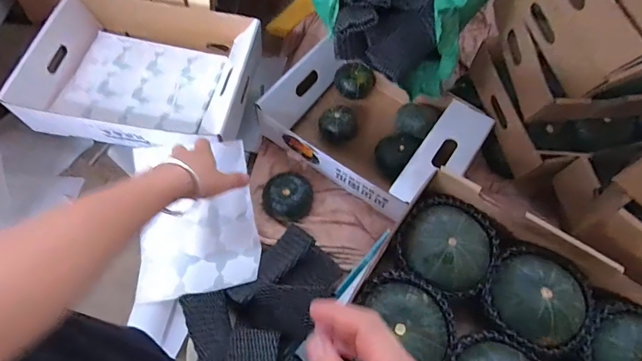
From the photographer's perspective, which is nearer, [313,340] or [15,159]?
[313,340]

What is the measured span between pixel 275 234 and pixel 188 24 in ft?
1.49

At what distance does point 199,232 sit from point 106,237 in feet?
1.16

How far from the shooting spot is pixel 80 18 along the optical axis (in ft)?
2.33

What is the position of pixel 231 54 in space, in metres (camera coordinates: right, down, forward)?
(-0.174, -0.246, 0.727)

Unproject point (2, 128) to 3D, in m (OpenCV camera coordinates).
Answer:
(-0.677, -0.110, 0.790)

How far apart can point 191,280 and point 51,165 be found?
40.1 cm

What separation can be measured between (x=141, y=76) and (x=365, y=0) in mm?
435

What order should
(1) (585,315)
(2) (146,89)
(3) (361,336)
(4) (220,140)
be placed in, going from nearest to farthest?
(3) (361,336)
(1) (585,315)
(4) (220,140)
(2) (146,89)

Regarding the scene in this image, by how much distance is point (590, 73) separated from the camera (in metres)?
0.55

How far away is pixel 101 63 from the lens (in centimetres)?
71.5

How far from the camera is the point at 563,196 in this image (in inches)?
24.93

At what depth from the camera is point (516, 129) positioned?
66.1cm

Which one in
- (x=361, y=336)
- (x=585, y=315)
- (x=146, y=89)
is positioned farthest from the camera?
(x=146, y=89)

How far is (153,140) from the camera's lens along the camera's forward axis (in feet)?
2.03

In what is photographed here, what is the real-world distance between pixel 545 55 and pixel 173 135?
0.62 metres

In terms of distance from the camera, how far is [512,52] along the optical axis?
2.122 feet

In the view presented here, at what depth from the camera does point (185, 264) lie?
643mm

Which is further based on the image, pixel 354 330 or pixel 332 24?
pixel 332 24

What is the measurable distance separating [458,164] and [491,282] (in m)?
0.26

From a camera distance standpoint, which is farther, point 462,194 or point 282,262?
point 282,262

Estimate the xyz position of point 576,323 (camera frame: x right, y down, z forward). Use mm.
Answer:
(288, 161, 419)

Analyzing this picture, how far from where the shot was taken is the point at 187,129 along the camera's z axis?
0.65 metres
